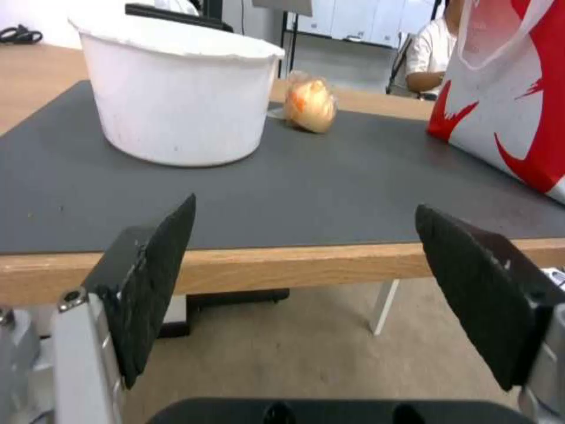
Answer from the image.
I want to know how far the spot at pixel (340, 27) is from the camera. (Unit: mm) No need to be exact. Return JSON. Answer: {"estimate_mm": 2832}
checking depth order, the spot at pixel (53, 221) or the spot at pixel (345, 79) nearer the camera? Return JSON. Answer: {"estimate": "spot at pixel (53, 221)"}
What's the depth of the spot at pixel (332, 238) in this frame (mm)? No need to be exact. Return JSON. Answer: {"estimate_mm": 272}
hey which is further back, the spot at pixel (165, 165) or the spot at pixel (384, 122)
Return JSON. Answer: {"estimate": "spot at pixel (384, 122)"}
